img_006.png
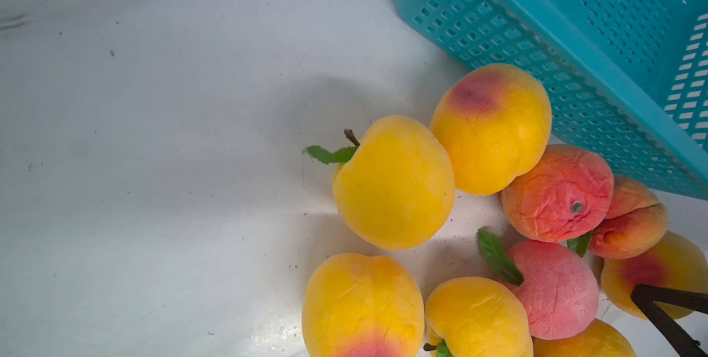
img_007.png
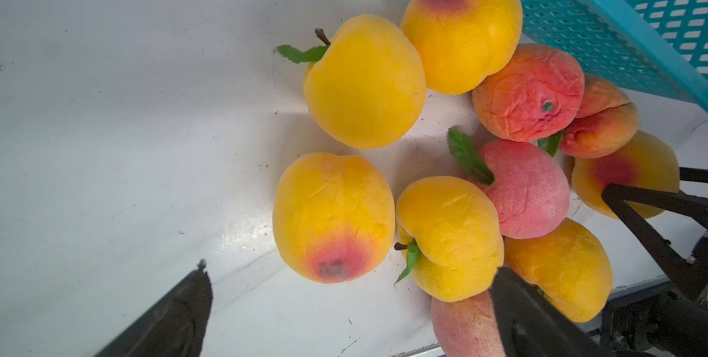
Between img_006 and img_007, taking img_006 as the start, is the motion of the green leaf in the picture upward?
Yes.
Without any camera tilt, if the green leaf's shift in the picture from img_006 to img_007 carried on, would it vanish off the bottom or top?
Top.
